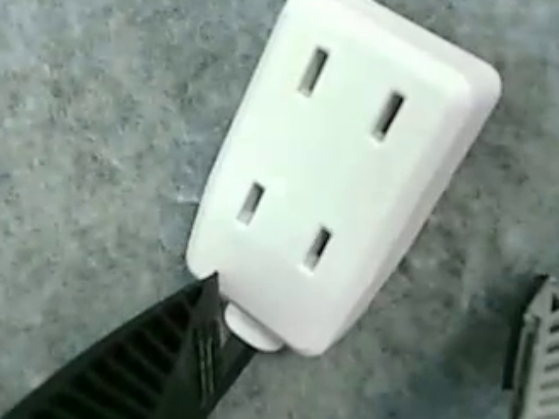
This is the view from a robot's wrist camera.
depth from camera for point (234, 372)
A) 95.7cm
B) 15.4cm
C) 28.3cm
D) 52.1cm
B) 15.4cm
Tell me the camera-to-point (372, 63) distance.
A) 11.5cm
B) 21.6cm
A) 11.5cm
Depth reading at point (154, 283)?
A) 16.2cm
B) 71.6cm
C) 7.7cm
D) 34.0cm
A) 16.2cm
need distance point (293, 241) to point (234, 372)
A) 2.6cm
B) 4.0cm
B) 4.0cm
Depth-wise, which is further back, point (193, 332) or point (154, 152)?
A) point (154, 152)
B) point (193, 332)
A) point (154, 152)
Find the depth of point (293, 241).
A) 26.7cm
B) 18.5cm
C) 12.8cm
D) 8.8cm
C) 12.8cm
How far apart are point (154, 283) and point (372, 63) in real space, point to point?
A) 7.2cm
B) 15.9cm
A) 7.2cm
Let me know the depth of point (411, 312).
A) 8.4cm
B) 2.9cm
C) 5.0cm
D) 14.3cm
D) 14.3cm
